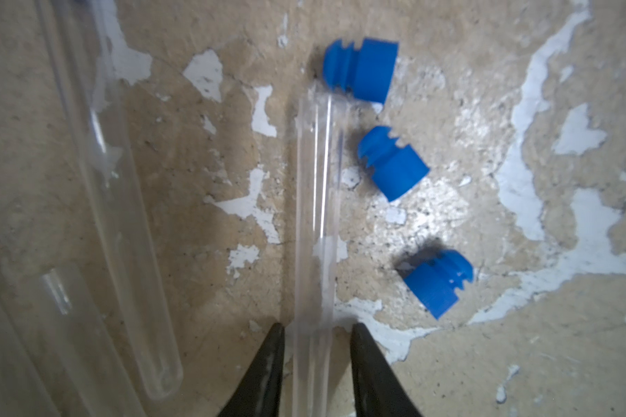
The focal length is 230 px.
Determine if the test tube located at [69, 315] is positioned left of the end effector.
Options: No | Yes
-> Yes
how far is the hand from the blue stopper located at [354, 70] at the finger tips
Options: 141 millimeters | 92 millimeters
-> 92 millimeters
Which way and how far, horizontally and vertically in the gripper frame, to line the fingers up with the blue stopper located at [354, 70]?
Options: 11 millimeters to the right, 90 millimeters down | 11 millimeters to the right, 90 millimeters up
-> 11 millimeters to the right, 90 millimeters up
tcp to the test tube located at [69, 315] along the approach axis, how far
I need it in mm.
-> 9 millimeters
